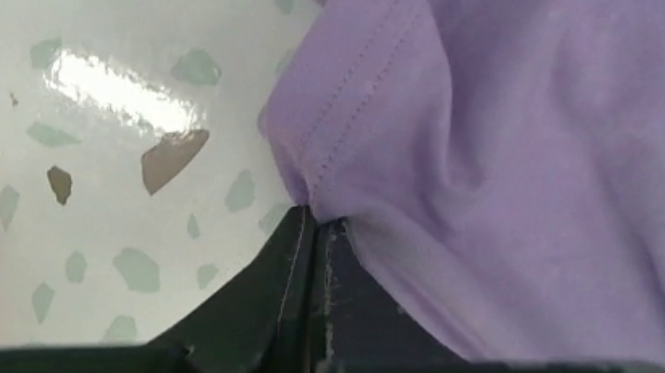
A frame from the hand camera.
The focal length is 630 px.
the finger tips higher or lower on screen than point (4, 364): Higher.
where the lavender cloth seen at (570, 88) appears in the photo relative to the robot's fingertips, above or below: Above.
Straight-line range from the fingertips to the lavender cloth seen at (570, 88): 8.4 cm.
